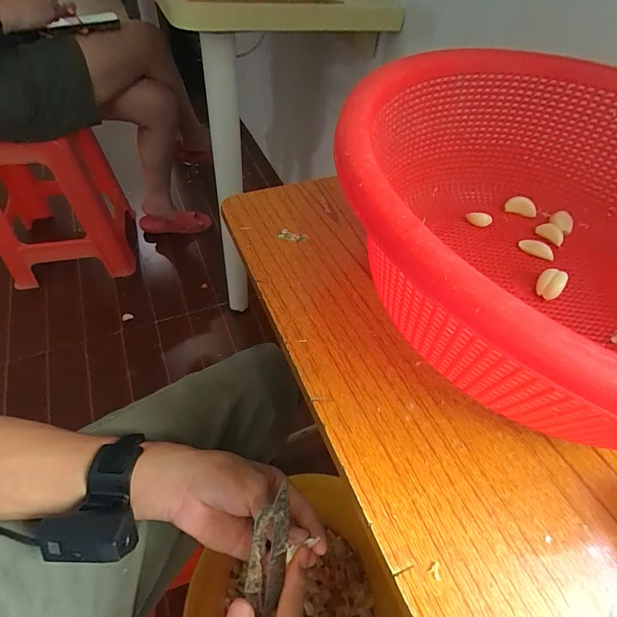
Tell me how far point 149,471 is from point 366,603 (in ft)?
2.09

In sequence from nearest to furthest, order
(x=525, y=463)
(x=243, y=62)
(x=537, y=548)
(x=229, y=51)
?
1. (x=537, y=548)
2. (x=525, y=463)
3. (x=229, y=51)
4. (x=243, y=62)

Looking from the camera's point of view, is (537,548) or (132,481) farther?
(132,481)

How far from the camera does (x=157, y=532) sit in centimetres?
37.3

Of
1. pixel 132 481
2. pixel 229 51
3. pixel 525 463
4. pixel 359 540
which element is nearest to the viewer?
pixel 525 463

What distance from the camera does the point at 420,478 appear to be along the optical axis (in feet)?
0.70

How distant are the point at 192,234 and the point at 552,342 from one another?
4.378ft

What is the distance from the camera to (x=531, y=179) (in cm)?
37.1

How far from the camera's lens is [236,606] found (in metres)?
0.26

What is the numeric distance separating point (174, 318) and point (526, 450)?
1.06 meters

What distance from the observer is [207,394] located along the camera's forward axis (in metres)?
0.43

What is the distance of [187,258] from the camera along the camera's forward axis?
1301 mm

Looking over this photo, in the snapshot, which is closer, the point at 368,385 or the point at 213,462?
the point at 368,385

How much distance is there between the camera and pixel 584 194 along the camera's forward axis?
358 millimetres

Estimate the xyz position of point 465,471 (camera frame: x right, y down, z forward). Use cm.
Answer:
(9.4, 9.7, 21.9)

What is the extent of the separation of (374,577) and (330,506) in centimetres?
15.5

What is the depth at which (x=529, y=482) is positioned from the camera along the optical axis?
0.22 metres

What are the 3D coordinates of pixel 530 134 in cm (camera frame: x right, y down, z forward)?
(21.4, -16.8, 35.2)

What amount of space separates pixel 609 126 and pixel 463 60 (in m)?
0.15

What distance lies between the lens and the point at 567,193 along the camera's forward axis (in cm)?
36.5

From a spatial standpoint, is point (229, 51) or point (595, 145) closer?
point (595, 145)

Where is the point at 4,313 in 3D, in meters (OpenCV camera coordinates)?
(-0.975, 0.015, 1.169)

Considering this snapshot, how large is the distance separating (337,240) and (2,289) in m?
1.29
